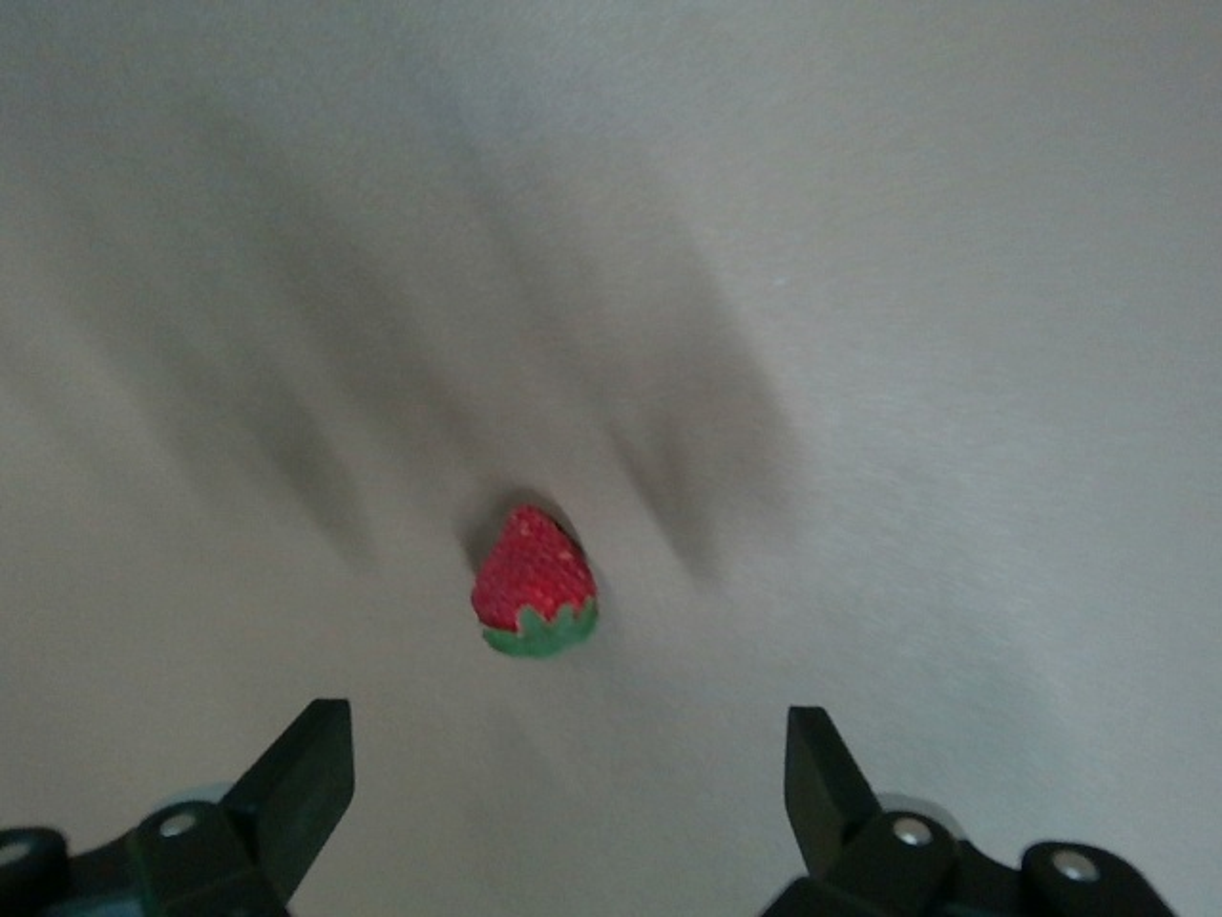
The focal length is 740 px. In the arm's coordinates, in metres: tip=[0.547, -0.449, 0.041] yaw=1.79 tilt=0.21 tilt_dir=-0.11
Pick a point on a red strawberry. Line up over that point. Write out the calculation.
Red strawberry: pixel (531, 597)
Where the gripper would land: (592, 638)
Error right in the picture ≈ -0.013 m
Error up in the picture ≈ 0.021 m
Picture right, in the arm's axes = (cos(yaw), sin(yaw)) = (cos(1.79), sin(1.79)) = (-0.217, 0.976)
Picture up, in the arm's axes = (-sin(yaw), cos(yaw)) = (-0.976, -0.217)
Move = error right × picture right + error up × picture up = -0.013 × (-0.217, 0.976) + 0.021 × (-0.976, -0.217) = (-0.018, -0.017) m
Goal = tip + move = (0.547, -0.449) + (-0.018, -0.017) = (0.529, -0.466) m
Distance to move = √((-0.018)² + (-0.017)²) = 0.025 m
Lined up to begin with (within 0.02 m)? 0.025 ≥ 0.02, so no
